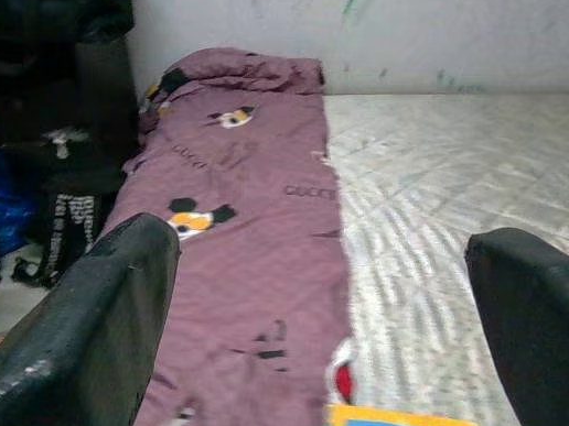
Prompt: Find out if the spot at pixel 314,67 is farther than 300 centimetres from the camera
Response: Nope.

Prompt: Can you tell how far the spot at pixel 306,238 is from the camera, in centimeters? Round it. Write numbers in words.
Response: Seventy-six centimetres.

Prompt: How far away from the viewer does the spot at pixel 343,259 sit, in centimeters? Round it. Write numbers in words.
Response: Seventy-two centimetres.

